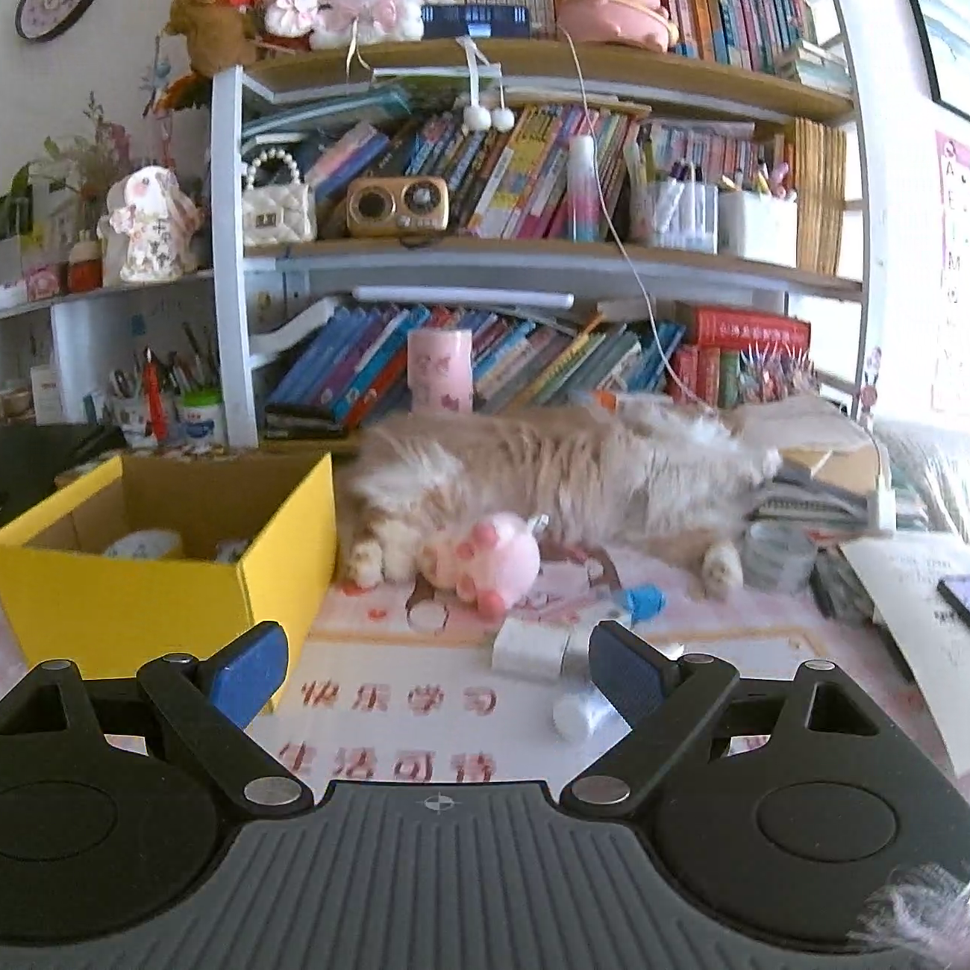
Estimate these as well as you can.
Any idea how wide the pink plush toy at (491,567) is? A rough figure will do. Approx. 9 centimetres
Between the fluffy cat and the pink plush toy at (491,567), which is at greater depth? The fluffy cat
need distance the fluffy cat at (665,483) to the pink plush toy at (491,567)
A rough figure will do. Approx. 23 centimetres
Depth of the yellow box from the viewer? A rough figure will do. Approx. 32 centimetres
